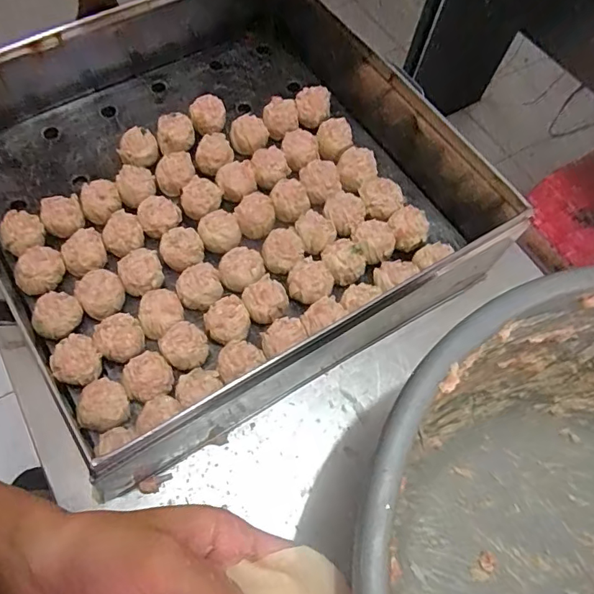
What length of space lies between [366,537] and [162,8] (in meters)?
0.51

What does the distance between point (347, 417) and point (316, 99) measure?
1.066 ft

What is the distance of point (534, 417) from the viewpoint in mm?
427

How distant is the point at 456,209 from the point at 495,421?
0.734 ft

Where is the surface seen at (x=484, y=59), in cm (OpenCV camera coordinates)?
(50.4, -65.1, 144.8)

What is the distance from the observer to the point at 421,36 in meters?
1.47

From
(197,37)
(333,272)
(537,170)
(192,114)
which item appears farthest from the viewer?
(537,170)

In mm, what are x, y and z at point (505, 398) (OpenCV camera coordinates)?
(168, 85, 416)

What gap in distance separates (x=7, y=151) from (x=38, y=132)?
0.04m

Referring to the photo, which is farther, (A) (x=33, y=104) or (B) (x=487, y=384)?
(A) (x=33, y=104)

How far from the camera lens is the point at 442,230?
1.666ft

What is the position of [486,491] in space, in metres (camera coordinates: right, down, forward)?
(0.150, 0.158, 0.403)

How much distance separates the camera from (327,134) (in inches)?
19.85

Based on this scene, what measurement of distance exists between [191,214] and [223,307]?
11.0cm

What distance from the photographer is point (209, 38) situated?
1.817 ft

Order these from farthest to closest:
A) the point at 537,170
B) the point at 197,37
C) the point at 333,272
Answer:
the point at 537,170, the point at 197,37, the point at 333,272

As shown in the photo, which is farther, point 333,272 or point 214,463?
point 333,272

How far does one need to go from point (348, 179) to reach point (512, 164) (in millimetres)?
1389

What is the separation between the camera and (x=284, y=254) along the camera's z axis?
0.45 meters

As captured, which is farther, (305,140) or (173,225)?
(305,140)

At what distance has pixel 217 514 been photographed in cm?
24.0

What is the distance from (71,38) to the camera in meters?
0.45

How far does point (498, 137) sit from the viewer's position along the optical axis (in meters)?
1.67
